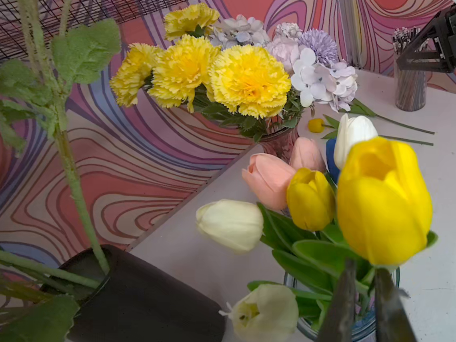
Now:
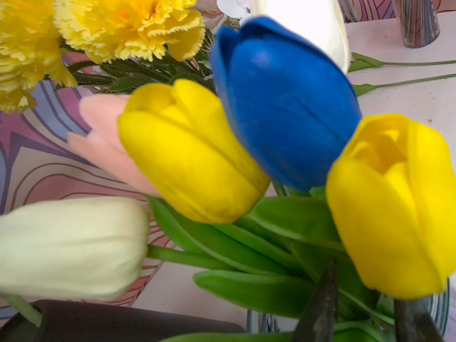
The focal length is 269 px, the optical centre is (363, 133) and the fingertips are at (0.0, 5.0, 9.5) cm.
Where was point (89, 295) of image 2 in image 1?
[239, 249]
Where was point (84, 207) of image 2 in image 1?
[243, 206]
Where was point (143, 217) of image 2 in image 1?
[262, 216]
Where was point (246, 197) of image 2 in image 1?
[325, 223]
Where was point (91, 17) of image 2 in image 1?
[233, 88]
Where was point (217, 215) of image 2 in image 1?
[313, 227]
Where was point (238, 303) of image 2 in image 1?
[286, 269]
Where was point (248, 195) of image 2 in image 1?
[326, 223]
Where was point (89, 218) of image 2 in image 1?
[247, 213]
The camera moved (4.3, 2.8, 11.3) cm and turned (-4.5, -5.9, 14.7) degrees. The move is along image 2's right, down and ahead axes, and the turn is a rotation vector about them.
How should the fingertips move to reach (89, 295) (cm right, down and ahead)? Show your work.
Same point in image 1: (239, 249)
Lens distortion: small
Without the rotation = (239, 249) rotated by (4.5, 5.9, -14.7) degrees = (302, 244)
Parallax in x = 302 - 89 = 213 px
Pixels from centre = 302 - 363 = -61 px
Depth = (focal length * move right - pixels from centre * move ahead) / parallax = (269 * 4.3 - (-61) * 11.3) / 213 = (1156.7 - (-689.3)) / 213 = 1846 / 213 = 8.7 cm
Right of the camera ~ -8.9 cm
Down from the camera ~ 4.9 cm
Offset = (right, down, depth) - fingertips = (-8.9, 4.9, 8.7) - (0.0, 5.0, 9.5) = (-8.9, -0.1, -0.8) cm
Between the fingers? no
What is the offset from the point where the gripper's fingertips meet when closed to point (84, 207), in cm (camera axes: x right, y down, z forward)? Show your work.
Same point in image 1: (243, 206)
Lens distortion: small
Without the rotation = (243, 206) rotated by (4.5, 5.9, -14.7) degrees = (295, 205)
Parallax in x = 295 - 84 = 211 px
Pixels from centre = 295 - 363 = -68 px
Depth = (focal length * move right - pixels from centre * move ahead) / parallax = (269 * 4.3 - (-68) * 11.3) / 211 = (1156.7 - (-768.4)) / 211 = 1925.1 / 211 = 9.1 cm
Right of the camera ~ -9.5 cm
Down from the camera ~ 2.3 cm
Offset = (right, down, depth) - fingertips = (-9.5, 2.3, 9.1) - (0.0, 5.0, 9.5) = (-9.5, -2.7, -0.4) cm
Between the fingers? no
